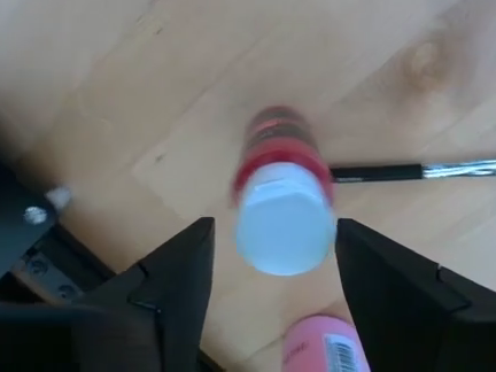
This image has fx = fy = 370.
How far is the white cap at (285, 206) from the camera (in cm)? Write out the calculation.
Physical size ≈ 3.2 cm
Endpoints: (285, 162), (285, 274)
Apparent size = 274 - 162 = 112 px
Depth = focal length × physical size / apparent size = 370 × 3.2 / 112 = 10.6 cm
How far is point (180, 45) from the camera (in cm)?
18.1
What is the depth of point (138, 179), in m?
0.208
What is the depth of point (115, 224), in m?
0.219
